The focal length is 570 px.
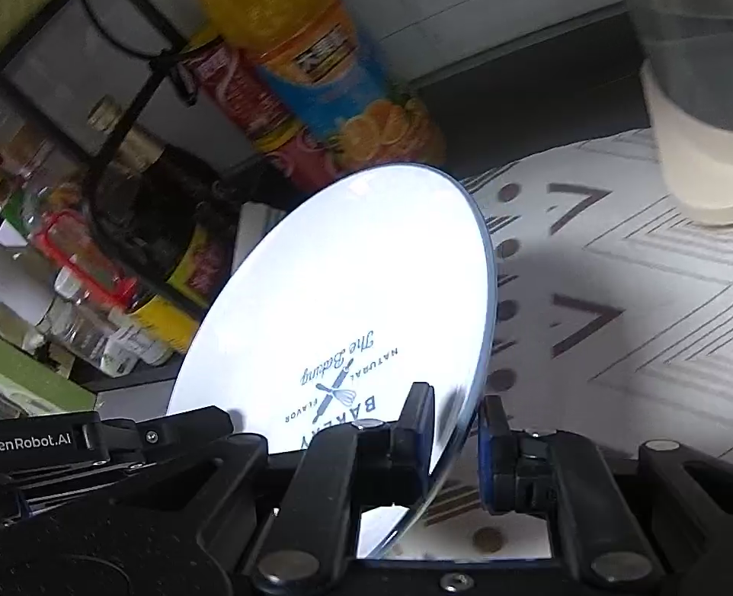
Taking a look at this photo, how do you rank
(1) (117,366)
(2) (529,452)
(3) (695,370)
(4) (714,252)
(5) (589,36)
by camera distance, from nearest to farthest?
(2) (529,452), (3) (695,370), (4) (714,252), (5) (589,36), (1) (117,366)

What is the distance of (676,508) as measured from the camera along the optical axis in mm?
65

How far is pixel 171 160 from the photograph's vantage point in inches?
18.47

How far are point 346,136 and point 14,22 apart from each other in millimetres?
271

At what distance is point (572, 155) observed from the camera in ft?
1.192

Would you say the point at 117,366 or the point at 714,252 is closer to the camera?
the point at 714,252

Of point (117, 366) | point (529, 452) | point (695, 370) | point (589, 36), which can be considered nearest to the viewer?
point (529, 452)

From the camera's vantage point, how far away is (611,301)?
11.68 inches

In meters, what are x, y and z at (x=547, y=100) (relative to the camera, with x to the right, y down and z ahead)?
(0.137, -0.152, 0.404)

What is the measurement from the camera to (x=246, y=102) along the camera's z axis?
434mm

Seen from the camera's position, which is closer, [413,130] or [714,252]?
[714,252]

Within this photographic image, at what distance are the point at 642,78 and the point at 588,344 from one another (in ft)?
0.659

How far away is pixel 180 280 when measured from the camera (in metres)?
0.423

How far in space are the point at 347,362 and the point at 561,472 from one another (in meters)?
0.128

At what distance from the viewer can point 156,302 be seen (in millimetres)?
425

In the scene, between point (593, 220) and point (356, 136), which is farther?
point (356, 136)

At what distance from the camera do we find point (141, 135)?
17.72 inches

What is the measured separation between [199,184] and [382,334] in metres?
0.348

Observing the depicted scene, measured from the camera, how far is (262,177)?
0.503 metres

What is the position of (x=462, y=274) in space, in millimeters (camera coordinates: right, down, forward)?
(29, -7, 168)

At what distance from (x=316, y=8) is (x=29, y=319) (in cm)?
46.0

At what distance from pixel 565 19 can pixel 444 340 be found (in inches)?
13.55

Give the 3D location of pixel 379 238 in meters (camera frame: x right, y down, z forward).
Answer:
(0.005, -0.021, 0.205)
